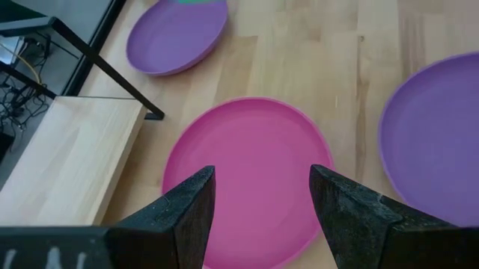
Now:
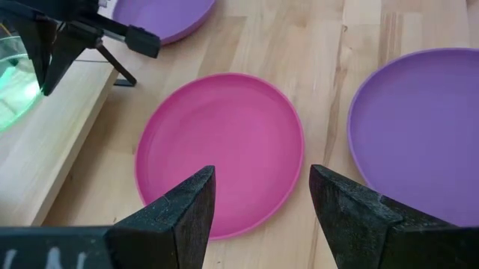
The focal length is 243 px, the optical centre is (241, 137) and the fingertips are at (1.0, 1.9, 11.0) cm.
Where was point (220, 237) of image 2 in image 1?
out of view
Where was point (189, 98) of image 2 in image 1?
[209, 125]
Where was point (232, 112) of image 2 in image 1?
[253, 137]
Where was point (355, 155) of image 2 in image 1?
[389, 171]
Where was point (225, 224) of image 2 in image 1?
[255, 259]
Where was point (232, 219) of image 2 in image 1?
[261, 253]
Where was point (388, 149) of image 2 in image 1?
[425, 164]
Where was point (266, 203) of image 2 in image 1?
[297, 234]
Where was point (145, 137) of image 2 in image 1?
[169, 167]
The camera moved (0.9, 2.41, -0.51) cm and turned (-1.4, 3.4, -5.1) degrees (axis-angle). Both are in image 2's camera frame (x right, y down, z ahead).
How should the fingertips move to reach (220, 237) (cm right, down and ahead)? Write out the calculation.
Match in image 1: out of view, so can't triangulate
Depth by eye ≈ 22.3 cm
Right of the camera = (x - centre x) * depth / focal length = (220 - 241) * 22.3 / 243 = -1.9 cm
Down from the camera = (y - centre y) * depth / focal length = (237 - 137) * 22.3 / 243 = 9.2 cm
Offset = (right, down, depth) - fingertips = (-1.9, 9.2, 22.3) - (1.0, 1.9, 11.0) = (-2.9, 7.3, 11.3) cm
Between the fingers? no
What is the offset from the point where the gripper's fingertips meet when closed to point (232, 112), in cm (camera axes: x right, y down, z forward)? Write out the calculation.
Match in image 1: (253, 137)
Lens distortion: small
Corrected for the turn = (253, 137) rotated by (1.4, -3.4, 5.1) degrees = (239, 131)
Shift in y = 131 - 112 = 19 px
Pixels from centre = 131 - 137 = -6 px
Depth = (focal length * move down - pixels from centre * move ahead) / shift = (243 * 2.41 - (-6) * (-0.51)) / 19 = (585.63 - 3.06) / 19 = 582.57 / 19 = 30.7 cm
Right of the camera = (x - centre x) * depth / focal length = (232 - 241) * 30.7 / 243 = -1.1 cm
Down from the camera = (y - centre y) * depth / focal length = (112 - 137) * 30.7 / 243 = -3.2 cm
Offset = (right, down, depth) - fingertips = (-1.1, -3.2, 30.7) - (1.0, 1.9, 11.0) = (-2.1, -5.1, 19.7) cm
Between the fingers? no
